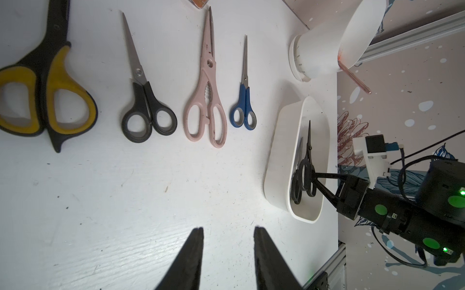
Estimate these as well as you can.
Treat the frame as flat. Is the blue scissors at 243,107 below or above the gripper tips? Above
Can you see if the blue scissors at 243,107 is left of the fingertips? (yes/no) No
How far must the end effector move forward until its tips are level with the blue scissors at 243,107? About 233 millimeters
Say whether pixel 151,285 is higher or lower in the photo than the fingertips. Lower
